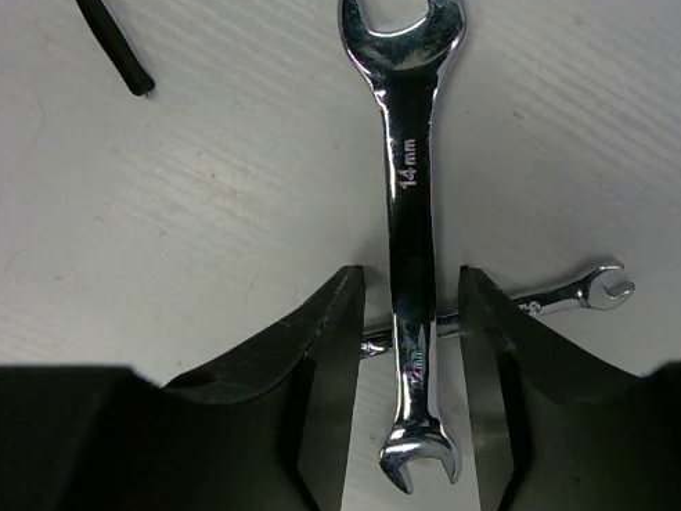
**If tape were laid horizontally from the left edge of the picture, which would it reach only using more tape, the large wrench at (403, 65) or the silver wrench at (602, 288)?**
The silver wrench

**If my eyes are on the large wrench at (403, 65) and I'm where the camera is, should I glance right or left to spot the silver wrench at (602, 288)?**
Right

